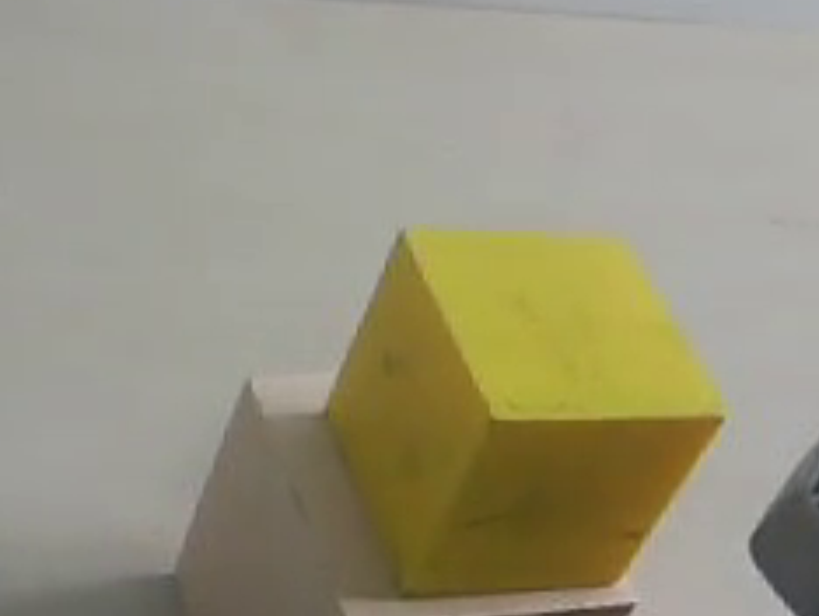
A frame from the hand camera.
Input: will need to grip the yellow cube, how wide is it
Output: About 9.3 cm
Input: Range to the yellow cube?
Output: About 35.2 cm
